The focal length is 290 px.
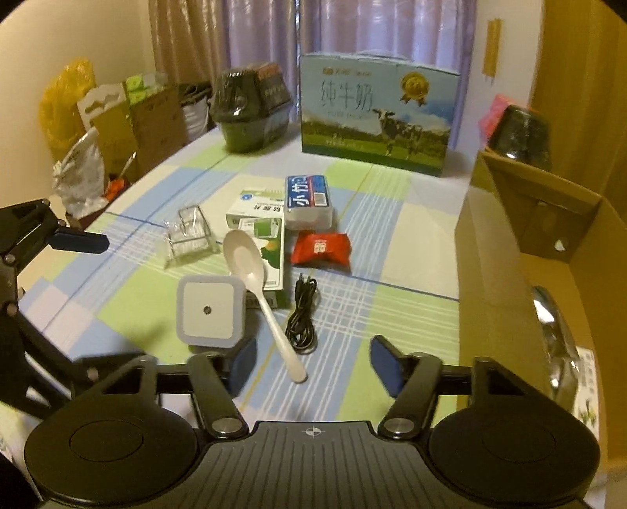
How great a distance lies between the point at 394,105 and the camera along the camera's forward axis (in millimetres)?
425

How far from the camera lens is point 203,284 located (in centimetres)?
25.0

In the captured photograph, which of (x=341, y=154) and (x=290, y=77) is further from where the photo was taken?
(x=290, y=77)

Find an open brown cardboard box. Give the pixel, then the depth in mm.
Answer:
(494, 274), 199 mm

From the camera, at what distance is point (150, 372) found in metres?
0.07

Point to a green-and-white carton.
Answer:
[265, 251]

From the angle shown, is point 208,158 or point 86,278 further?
point 208,158

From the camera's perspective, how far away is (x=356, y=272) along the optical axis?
13.09 inches

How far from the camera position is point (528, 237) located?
0.33m

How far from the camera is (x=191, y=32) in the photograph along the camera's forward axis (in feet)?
3.87

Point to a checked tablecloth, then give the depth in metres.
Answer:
[392, 270], 0.333 metres

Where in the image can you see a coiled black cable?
[302,317]

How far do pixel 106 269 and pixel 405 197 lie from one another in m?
0.46

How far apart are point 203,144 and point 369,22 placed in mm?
1063

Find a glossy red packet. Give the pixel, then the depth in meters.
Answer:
[321, 249], 0.329 meters

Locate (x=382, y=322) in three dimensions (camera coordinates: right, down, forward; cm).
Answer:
(6.9, 5.1, 28.5)

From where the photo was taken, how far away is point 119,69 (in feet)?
3.89

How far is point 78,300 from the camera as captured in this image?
11.62 inches

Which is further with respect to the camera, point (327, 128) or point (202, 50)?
point (202, 50)

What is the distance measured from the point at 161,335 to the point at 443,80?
52.9cm

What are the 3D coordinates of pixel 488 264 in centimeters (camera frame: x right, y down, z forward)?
(14.8, -0.5, 21.7)

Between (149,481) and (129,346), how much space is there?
0.28 metres

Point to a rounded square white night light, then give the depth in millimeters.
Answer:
[210,309], 249 millimeters
